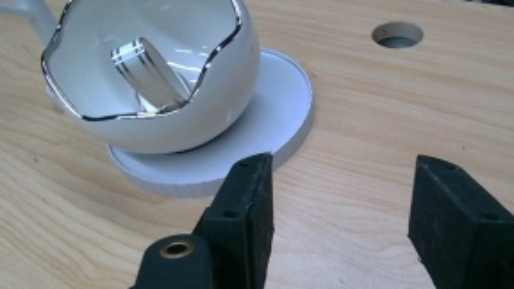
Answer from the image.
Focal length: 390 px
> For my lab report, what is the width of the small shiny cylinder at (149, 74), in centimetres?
2 centimetres.
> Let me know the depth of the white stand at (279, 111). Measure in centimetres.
30 centimetres.
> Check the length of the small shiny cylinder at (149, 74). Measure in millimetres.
44 millimetres.
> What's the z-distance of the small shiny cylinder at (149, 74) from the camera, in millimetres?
198 millimetres.
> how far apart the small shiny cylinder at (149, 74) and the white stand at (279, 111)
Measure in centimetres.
12 centimetres.
